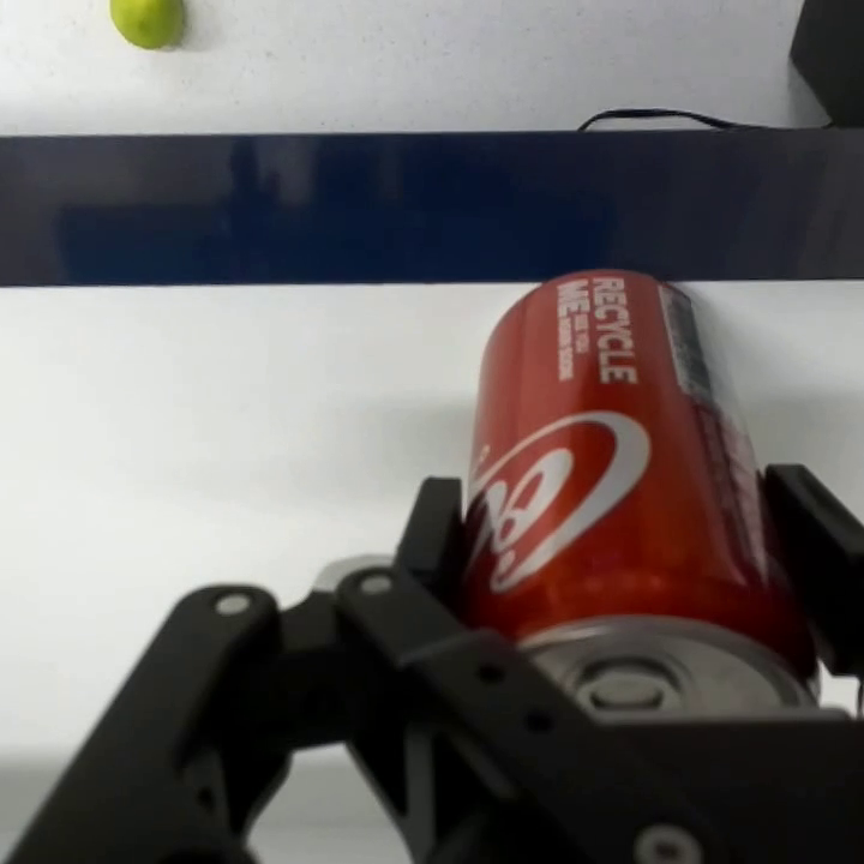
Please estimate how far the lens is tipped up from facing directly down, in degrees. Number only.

46

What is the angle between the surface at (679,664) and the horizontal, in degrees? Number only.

25

